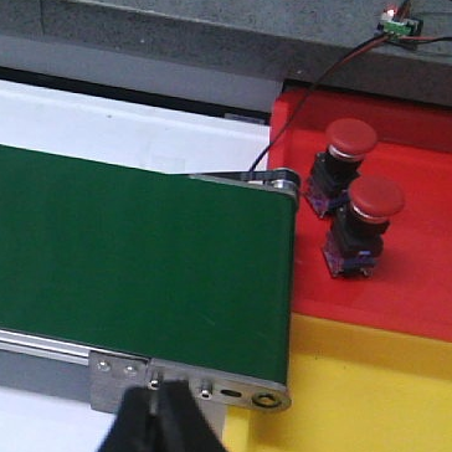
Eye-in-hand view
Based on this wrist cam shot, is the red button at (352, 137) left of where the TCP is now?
no
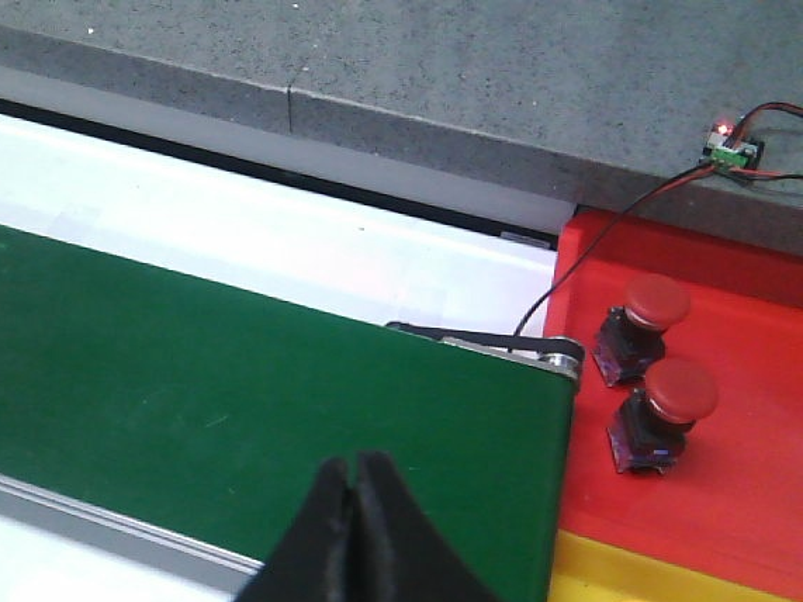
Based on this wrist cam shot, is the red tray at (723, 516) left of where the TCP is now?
no
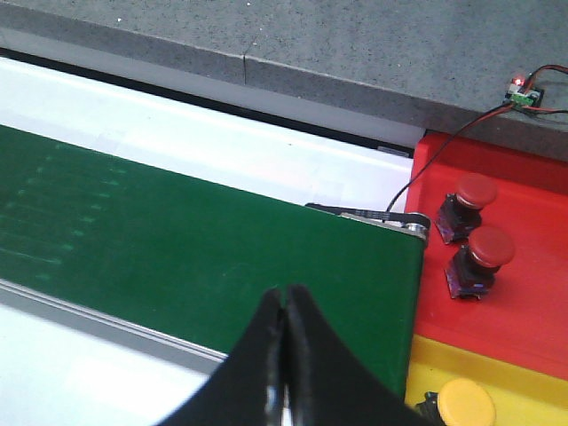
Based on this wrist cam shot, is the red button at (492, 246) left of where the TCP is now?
no
